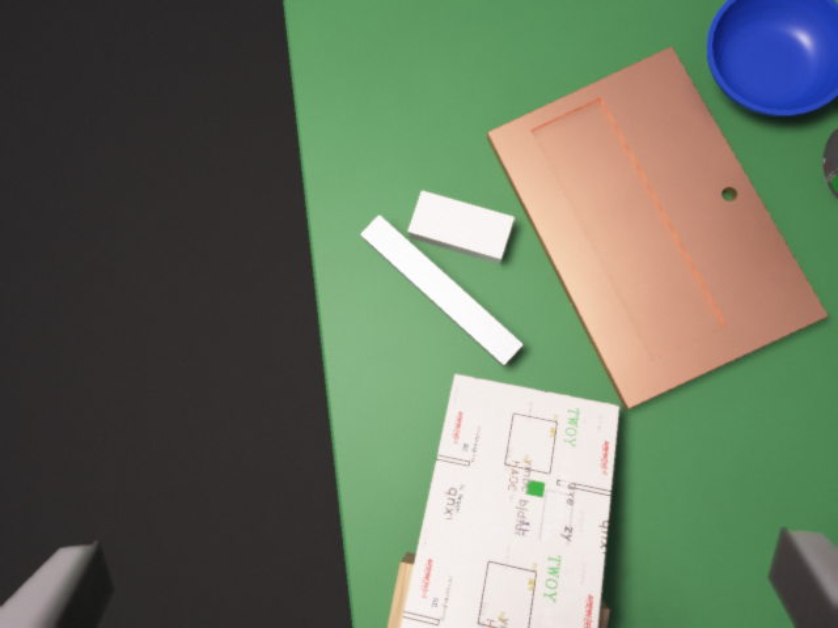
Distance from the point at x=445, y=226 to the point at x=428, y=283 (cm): 3.4
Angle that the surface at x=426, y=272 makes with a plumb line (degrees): 90
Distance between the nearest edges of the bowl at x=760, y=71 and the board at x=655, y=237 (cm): 1.0
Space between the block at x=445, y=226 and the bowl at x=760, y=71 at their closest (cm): 13.4
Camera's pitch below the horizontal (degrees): 79
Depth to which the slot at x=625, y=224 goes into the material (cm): 0.4
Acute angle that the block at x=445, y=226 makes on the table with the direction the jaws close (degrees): 19
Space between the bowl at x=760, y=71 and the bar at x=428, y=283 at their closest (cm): 17.8
